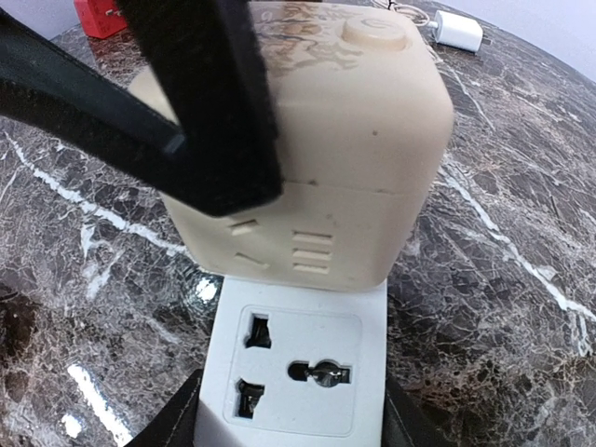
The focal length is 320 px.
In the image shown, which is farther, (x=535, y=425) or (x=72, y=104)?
(x=535, y=425)

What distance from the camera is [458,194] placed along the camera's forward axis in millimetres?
148

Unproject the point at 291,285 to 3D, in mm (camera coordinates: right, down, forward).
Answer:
(0, 17, 87)

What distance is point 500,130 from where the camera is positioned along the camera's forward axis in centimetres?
17.9

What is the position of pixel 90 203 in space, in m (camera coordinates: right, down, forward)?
(-0.108, -0.012, 0.151)

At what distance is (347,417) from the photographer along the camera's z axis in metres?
0.07

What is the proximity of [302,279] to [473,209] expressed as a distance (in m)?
0.11

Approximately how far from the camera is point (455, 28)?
232 mm

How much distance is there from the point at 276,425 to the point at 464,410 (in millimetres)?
74

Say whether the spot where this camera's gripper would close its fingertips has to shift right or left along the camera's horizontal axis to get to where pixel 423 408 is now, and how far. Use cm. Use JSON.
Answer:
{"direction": "right", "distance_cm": 3.7}

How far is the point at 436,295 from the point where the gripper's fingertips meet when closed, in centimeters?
6.9

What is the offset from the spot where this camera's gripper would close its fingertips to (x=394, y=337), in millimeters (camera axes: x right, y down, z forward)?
(39, -10, 17)

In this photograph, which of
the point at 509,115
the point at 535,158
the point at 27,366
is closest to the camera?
the point at 27,366

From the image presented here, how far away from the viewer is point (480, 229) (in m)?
0.14

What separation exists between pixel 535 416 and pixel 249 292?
0.12 meters

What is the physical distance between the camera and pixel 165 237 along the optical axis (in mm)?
138

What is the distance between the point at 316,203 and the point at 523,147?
198 millimetres

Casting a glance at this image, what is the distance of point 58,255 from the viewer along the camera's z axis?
133mm

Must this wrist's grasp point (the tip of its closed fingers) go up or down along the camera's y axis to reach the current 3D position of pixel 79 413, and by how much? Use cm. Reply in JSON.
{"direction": "down", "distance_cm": 2.3}

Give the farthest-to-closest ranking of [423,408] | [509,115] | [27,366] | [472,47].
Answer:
[472,47] → [509,115] → [27,366] → [423,408]

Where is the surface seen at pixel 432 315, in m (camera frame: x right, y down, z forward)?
(0.057, 0.036, 0.114)

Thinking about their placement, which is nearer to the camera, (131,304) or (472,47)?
(131,304)

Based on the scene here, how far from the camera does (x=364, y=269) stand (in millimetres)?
68

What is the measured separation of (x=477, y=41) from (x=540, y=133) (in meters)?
0.12

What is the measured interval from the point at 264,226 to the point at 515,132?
21.0 cm

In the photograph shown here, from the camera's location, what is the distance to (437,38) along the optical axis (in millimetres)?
249

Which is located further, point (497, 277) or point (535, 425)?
point (497, 277)
